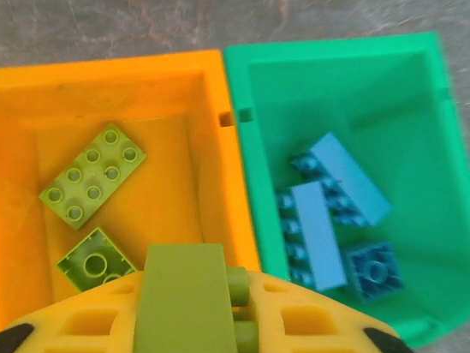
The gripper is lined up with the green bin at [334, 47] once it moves 3 inches to the right and 2 inches up.
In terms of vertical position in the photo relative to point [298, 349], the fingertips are further up.
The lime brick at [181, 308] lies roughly 1 inch from the fingertips.
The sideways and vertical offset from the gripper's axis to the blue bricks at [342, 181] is 4 inches to the right and 1 inch down.
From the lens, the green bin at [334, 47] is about 7 inches away.
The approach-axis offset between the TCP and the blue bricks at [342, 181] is 5 inches.
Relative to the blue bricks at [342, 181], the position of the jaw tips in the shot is lower.
